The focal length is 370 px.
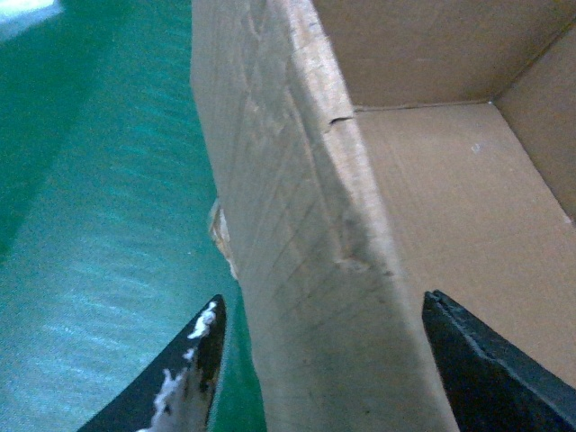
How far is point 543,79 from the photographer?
32.9 centimetres

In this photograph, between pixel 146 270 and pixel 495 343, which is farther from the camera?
pixel 146 270

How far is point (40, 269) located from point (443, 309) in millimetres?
239

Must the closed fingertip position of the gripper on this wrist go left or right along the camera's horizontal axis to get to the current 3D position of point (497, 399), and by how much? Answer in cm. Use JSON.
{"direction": "right", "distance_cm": 2.8}

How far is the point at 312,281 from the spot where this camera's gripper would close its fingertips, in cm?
0.8

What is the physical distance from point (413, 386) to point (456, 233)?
235 mm

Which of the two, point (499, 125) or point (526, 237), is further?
point (499, 125)

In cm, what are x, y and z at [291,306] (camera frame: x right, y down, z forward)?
(-0.2, 2.8, 12.5)

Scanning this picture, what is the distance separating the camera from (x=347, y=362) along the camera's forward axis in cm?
9.3

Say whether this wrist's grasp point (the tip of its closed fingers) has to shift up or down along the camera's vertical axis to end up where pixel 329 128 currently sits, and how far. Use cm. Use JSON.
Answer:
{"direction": "up", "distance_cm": 4.4}

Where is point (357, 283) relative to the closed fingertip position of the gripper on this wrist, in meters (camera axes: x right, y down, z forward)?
(0.005, -0.010, -0.018)

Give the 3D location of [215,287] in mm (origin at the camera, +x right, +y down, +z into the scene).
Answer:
(-53, 42, 242)

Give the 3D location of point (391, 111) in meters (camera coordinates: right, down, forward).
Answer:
(0.091, -0.108, 0.343)

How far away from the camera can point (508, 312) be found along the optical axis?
0.880 feet

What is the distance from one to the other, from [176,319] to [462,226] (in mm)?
229

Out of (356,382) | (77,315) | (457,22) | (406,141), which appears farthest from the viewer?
(406,141)

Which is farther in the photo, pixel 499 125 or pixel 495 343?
pixel 499 125

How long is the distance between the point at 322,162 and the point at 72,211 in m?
0.224

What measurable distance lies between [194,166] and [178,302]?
106 millimetres

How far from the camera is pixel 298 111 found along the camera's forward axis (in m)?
0.098

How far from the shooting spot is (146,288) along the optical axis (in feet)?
0.767

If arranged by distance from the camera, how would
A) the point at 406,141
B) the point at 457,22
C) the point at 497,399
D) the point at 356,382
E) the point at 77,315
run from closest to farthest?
the point at 497,399, the point at 356,382, the point at 77,315, the point at 457,22, the point at 406,141

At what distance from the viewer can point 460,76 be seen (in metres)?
0.329

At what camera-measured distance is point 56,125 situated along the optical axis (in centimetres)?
27.1

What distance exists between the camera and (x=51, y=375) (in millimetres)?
202

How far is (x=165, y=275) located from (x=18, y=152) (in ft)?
0.456

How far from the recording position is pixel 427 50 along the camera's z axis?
0.945ft
